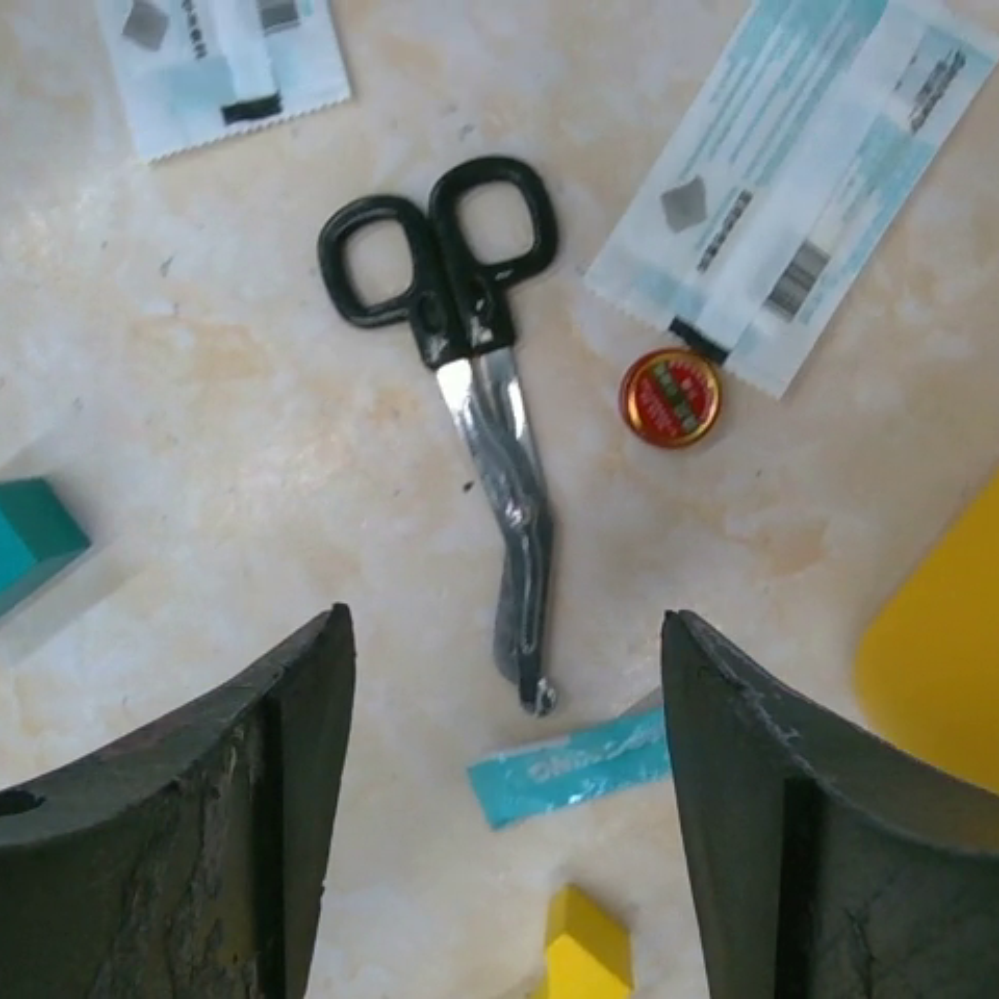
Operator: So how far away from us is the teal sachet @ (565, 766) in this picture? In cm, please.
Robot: 24.6 cm
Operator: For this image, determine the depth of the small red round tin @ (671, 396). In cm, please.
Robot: 23.0 cm
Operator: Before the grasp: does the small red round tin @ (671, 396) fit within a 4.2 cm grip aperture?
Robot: yes
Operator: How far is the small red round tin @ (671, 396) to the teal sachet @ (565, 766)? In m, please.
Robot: 0.104 m
